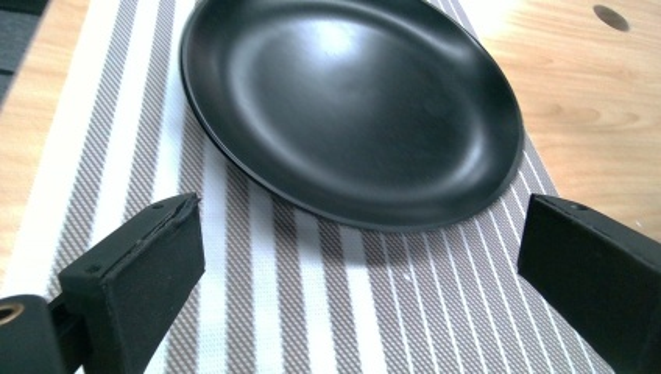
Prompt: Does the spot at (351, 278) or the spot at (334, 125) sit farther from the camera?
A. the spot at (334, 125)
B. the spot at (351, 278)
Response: A. the spot at (334, 125)

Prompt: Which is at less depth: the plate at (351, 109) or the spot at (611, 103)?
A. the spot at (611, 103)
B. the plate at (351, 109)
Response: B. the plate at (351, 109)

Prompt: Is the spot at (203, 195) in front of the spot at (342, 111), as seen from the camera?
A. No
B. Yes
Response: B. Yes

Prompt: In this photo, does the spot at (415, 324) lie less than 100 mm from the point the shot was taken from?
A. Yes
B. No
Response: B. No

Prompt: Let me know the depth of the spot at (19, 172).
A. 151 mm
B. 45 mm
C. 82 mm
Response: A. 151 mm

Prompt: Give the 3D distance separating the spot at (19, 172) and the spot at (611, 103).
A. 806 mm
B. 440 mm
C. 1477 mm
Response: B. 440 mm

